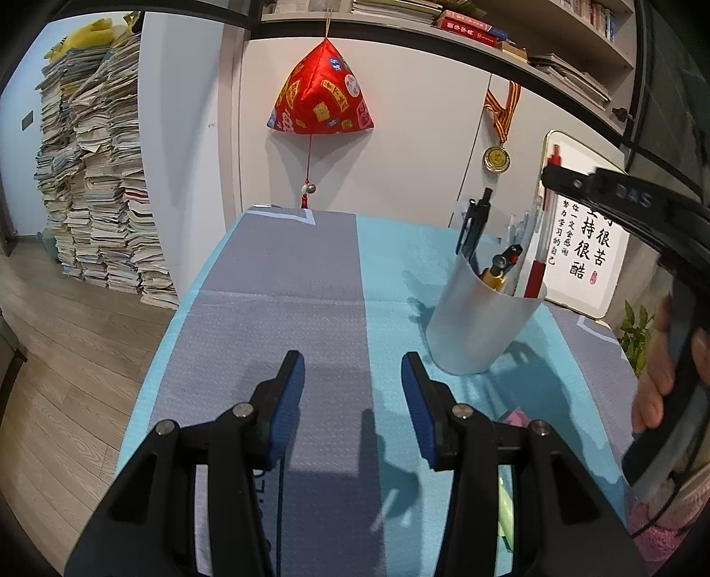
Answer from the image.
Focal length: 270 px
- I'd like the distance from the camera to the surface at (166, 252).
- 24.6 inches
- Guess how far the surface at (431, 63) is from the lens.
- 15.2 inches
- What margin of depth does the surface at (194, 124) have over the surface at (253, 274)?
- 5.4 inches
